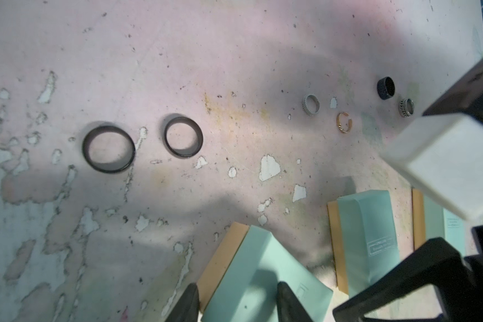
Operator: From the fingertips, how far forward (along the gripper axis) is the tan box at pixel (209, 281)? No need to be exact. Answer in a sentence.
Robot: The tan box at pixel (209, 281) lies ahead of the gripper tips, along the gripper axis, by 7 millimeters.
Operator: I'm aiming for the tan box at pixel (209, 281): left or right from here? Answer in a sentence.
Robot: The side of the gripper that the tan box at pixel (209, 281) is on is the left.
